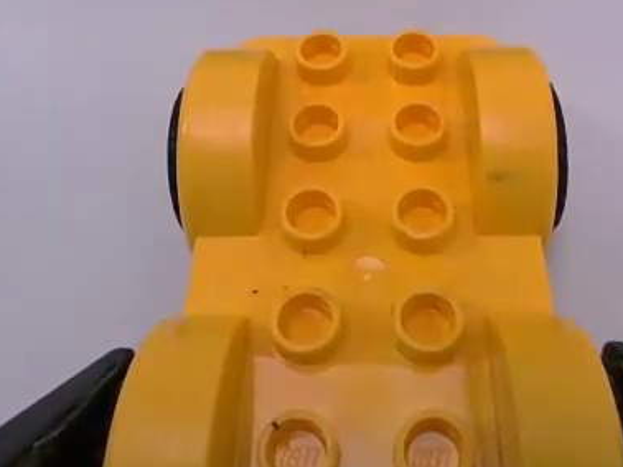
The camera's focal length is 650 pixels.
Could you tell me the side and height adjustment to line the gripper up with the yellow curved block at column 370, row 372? Move the gripper 0.0 centimetres left and 1.2 centimetres up.
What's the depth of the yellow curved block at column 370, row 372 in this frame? Depth: 8.1 centimetres.
